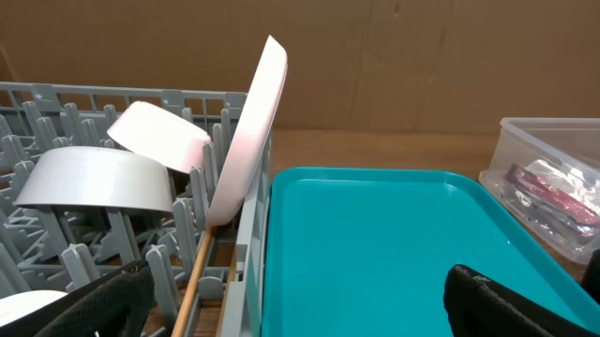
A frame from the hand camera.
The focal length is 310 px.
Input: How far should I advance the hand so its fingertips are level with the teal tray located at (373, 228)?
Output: 228 mm
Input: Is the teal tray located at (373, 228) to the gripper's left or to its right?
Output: right
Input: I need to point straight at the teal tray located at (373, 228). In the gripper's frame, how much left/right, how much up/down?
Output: right by 88 mm and down by 154 mm
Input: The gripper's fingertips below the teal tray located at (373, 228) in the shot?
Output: yes
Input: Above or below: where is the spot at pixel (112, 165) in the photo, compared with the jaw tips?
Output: above
